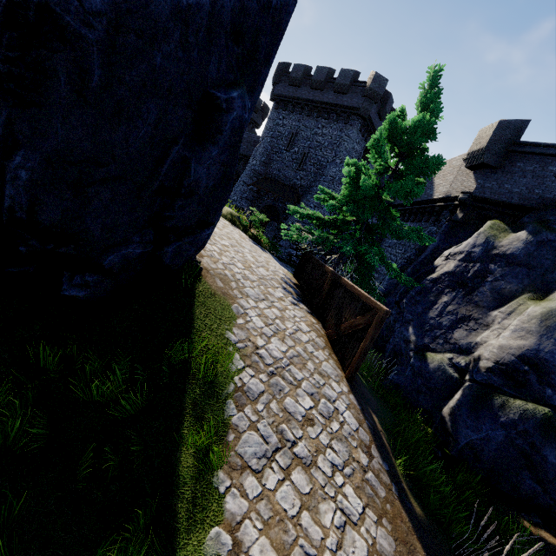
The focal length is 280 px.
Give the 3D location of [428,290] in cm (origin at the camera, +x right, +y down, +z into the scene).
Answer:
(601, 50, 1109)

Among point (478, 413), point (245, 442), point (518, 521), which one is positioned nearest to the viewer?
point (245, 442)

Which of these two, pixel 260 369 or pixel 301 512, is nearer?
pixel 301 512

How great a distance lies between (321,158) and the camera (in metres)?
25.9

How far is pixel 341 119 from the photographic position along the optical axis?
25000mm

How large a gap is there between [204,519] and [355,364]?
4.20m

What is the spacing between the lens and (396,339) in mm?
11039

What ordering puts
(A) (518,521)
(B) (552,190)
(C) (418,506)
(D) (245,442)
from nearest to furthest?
(D) (245,442) < (C) (418,506) < (A) (518,521) < (B) (552,190)

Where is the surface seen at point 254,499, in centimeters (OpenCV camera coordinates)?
(-30, 290, 364)

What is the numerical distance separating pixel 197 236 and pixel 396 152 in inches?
415

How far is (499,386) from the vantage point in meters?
7.92

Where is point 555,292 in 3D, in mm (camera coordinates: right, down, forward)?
(8830, 456, 8844)

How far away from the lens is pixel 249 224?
605 inches

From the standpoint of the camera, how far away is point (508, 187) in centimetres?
1216

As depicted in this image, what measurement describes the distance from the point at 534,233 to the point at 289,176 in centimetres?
2107

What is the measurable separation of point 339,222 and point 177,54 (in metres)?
9.69

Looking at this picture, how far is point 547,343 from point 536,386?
1.28m

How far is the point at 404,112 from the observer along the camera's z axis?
11.5 metres

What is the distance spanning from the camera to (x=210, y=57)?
121 inches

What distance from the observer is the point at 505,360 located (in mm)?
8086

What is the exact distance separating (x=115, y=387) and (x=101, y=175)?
3.06m

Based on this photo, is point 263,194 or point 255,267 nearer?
point 255,267

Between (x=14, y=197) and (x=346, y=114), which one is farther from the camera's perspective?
(x=346, y=114)
